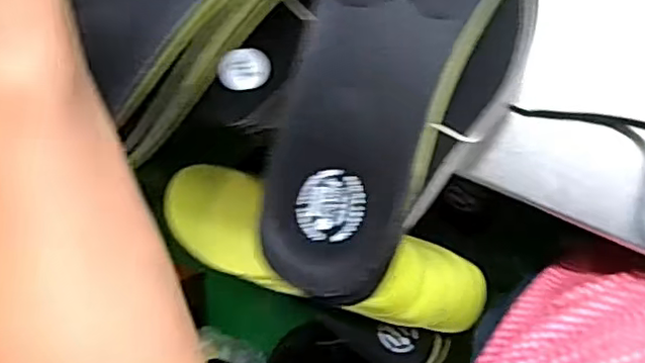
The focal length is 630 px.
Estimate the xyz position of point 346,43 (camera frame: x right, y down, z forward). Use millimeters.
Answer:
(15, -79, 361)

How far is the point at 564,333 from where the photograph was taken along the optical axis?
0.413m

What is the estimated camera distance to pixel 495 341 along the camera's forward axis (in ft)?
1.469

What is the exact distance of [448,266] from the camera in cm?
58.7

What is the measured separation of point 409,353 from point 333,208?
0.316m

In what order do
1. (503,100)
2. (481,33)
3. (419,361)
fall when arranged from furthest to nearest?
(419,361) > (503,100) > (481,33)

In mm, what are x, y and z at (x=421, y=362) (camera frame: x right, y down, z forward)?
(101, 180, 630)

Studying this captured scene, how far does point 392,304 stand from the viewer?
57.7 centimetres

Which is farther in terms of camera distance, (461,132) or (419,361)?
(419,361)

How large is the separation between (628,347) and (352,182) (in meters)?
0.189

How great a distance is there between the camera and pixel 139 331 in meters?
0.284

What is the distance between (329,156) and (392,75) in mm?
61

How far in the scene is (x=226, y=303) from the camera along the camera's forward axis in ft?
4.312

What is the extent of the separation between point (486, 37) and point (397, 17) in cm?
5.5

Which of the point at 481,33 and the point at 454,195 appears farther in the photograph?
the point at 454,195

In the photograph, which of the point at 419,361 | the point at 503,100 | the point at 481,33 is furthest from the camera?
the point at 419,361

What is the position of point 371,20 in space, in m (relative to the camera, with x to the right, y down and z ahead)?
(0.029, -0.092, 0.358)

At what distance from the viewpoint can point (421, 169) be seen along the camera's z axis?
0.375 meters

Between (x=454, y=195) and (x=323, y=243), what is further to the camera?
(x=454, y=195)

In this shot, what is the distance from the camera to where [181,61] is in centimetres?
36.8

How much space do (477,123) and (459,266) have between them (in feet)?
0.803

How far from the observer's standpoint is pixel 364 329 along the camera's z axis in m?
0.677

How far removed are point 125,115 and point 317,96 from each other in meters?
0.101
